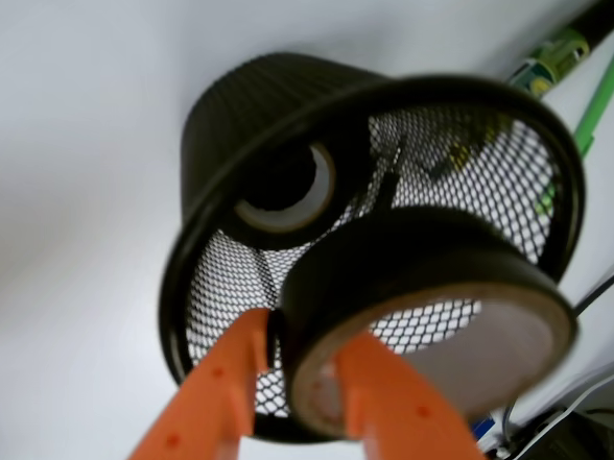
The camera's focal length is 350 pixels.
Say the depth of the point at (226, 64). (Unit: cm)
13.5 centimeters

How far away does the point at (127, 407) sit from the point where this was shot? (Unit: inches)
8.1 inches

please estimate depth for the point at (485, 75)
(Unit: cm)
16.9 centimeters

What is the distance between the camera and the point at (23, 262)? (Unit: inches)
5.9 inches

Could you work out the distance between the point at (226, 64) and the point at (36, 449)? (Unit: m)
0.232 meters

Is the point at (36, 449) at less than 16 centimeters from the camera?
No

